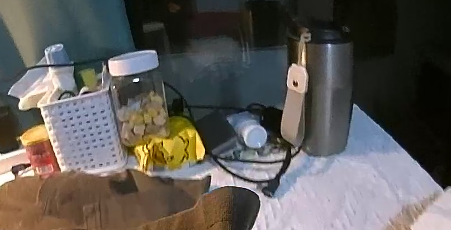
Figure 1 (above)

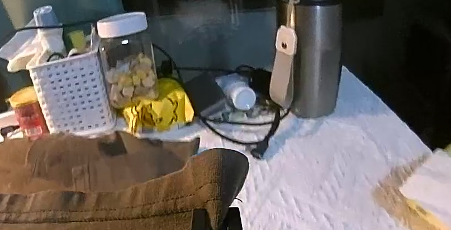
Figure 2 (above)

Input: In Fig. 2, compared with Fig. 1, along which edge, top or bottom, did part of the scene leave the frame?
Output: Top.
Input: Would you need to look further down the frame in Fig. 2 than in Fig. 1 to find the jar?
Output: No.
